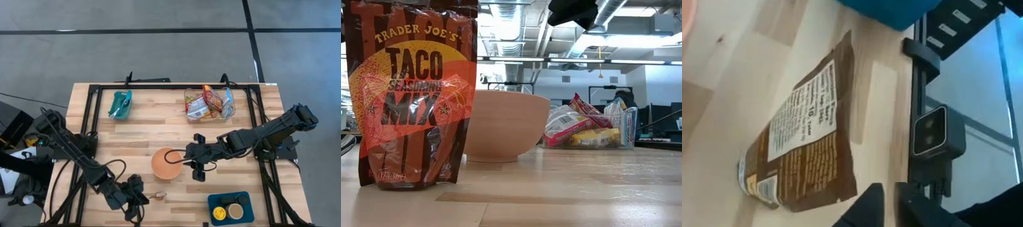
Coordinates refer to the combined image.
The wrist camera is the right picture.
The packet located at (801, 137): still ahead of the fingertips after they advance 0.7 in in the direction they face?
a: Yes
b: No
a
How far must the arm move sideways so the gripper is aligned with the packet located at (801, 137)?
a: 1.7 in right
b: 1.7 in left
b
